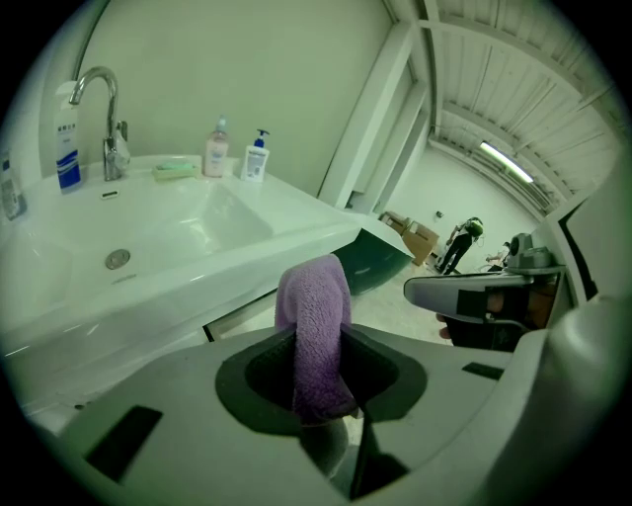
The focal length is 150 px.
the spot at (380, 169) camera distance = 185 centimetres
the purple cloth near (314, 316) camera distance = 8 centimetres
the spot at (204, 141) camera distance = 46 centimetres
the spot at (415, 191) camera distance = 333 centimetres
the spot at (189, 278) camera distance = 10 centimetres
the spot at (427, 253) camera distance = 233 centimetres
distance the spot at (415, 191) to the purple cloth near (314, 316) = 441 centimetres
